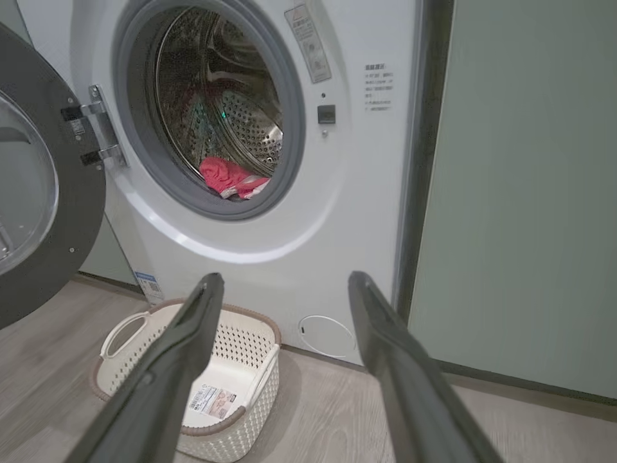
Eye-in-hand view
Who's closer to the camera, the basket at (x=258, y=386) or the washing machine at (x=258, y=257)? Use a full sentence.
Between the basket at (x=258, y=386) and the washing machine at (x=258, y=257), the one that comes first in depth is the basket.
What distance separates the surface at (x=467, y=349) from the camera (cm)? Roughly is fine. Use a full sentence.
Seen from the camera, the surface at (x=467, y=349) lies at a depth of 53 cm.
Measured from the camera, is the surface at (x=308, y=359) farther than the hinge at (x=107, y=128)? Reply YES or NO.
YES.
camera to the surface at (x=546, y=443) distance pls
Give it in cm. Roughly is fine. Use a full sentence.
The range from the camera to the surface at (x=546, y=443) is 51 cm.
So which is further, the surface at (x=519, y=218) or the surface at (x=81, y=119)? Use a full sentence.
Looking at the surface at (x=519, y=218) and the surface at (x=81, y=119), the one further back is the surface at (x=81, y=119).
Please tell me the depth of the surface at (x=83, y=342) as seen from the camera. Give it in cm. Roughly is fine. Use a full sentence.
The estimated depth of the surface at (x=83, y=342) from the camera is 77 cm.
